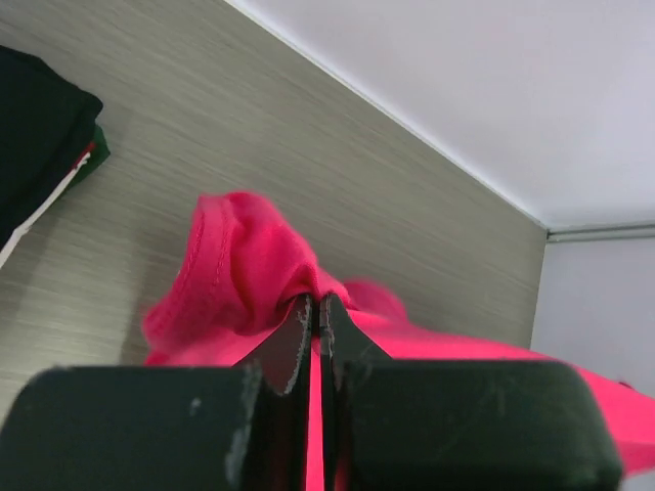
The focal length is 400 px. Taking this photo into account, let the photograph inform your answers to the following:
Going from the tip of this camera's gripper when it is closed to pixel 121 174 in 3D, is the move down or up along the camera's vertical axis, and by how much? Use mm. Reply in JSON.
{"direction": "up", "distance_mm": 96}

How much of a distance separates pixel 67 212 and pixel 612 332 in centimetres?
91.5

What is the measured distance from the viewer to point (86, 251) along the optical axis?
0.40 meters

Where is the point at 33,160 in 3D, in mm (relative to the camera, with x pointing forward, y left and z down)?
(304, 226, -67)

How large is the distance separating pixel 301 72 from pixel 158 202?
269 millimetres

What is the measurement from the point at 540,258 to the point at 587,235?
10.6 centimetres

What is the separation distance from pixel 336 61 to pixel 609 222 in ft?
2.13

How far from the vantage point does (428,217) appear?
682mm

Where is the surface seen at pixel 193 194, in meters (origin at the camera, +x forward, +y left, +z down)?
(0.465, 0.156, -0.061)

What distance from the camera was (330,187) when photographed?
1.876ft

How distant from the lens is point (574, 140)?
0.59 m

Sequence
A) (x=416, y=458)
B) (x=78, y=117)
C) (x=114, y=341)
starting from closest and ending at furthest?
(x=416, y=458) < (x=78, y=117) < (x=114, y=341)

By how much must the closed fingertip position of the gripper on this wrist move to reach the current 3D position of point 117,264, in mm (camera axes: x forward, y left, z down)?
(268, 217, -1)

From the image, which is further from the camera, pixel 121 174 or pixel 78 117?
pixel 121 174

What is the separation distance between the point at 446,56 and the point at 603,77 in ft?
0.60

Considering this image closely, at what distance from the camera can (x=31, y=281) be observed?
37.6 centimetres

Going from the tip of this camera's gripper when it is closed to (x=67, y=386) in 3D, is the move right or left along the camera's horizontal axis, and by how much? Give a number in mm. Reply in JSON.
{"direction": "left", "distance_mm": 18}

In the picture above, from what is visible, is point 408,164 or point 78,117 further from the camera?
point 408,164

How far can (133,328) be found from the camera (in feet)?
1.39

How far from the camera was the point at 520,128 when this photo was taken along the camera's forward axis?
1.969 ft

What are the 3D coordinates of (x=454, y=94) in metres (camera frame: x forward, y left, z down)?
(0.569, -0.180, -0.218)

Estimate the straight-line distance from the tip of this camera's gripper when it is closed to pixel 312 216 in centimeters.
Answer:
40.9

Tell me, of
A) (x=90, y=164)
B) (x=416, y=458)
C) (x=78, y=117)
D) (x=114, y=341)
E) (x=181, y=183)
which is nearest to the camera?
(x=416, y=458)

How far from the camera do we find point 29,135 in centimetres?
30.5

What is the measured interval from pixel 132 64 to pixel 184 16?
0.300ft

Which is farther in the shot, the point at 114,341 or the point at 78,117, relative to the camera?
the point at 114,341

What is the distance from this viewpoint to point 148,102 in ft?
1.45
